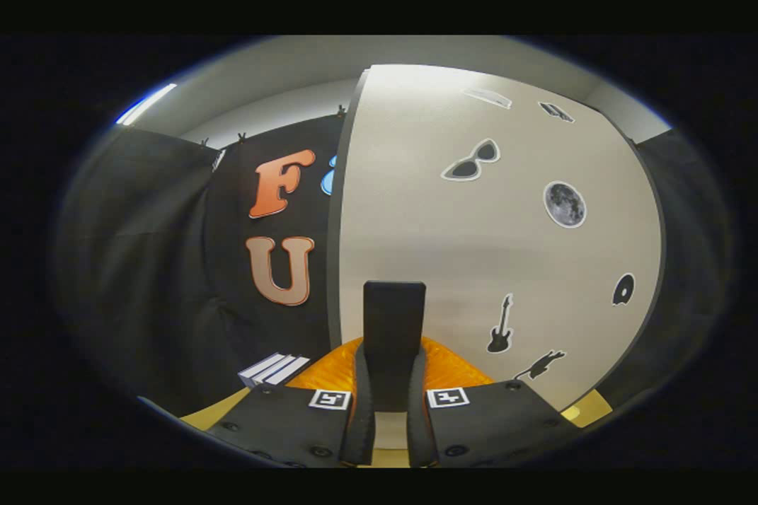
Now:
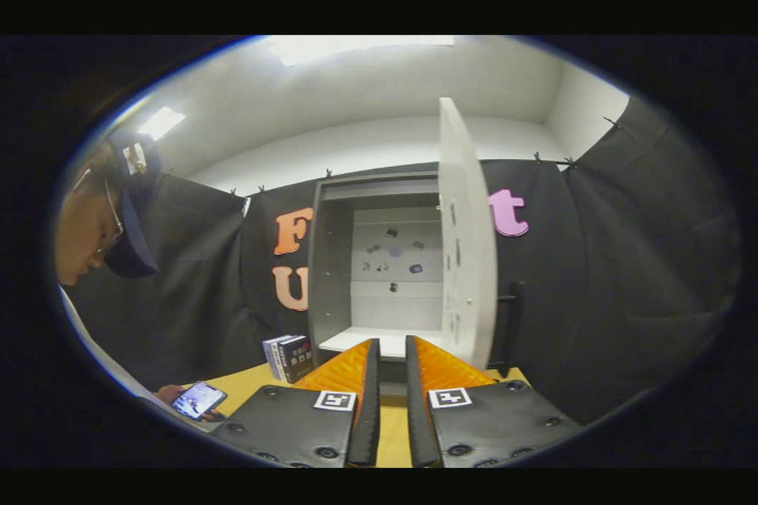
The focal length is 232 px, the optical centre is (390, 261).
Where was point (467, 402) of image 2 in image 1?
on the gripper
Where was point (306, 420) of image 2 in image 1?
on the gripper
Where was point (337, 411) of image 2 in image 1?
on the gripper
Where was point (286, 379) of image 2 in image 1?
hidden
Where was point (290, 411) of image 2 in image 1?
on the gripper
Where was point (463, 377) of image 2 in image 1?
on the gripper
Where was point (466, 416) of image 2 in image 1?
on the gripper
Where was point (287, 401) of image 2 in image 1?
on the gripper
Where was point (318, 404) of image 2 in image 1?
on the gripper
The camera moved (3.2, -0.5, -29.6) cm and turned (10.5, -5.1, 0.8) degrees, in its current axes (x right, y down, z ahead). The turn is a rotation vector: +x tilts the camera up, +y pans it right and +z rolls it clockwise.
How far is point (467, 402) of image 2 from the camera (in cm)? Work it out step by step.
Same point in image 1: it moves with the camera, so can't triangulate
Depth by eye: about 6.4 cm
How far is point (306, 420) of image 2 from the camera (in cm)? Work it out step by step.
Same point in image 1: it moves with the camera, so can't triangulate
Depth by eye: about 5.4 cm
